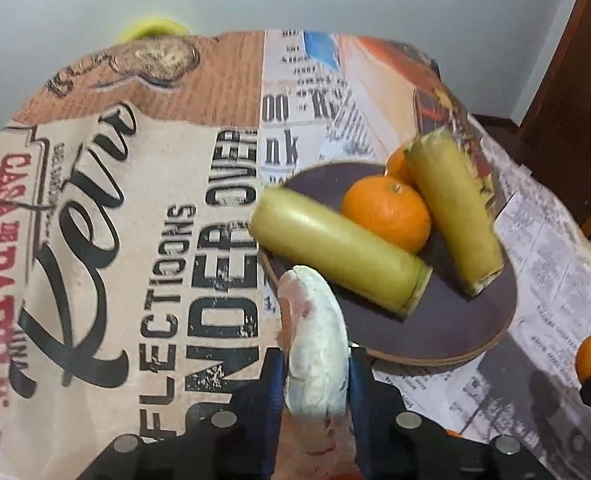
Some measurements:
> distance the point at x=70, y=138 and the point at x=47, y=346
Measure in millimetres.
Looks like 228mm.
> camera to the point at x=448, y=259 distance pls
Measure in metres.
It's about 0.24m away.
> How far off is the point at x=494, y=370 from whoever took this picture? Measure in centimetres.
I'd estimate 17cm.
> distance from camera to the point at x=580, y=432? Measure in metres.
About 0.14m from the camera.
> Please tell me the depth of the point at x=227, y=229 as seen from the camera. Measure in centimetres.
I'd estimate 23cm.
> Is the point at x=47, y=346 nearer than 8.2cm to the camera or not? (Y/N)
N
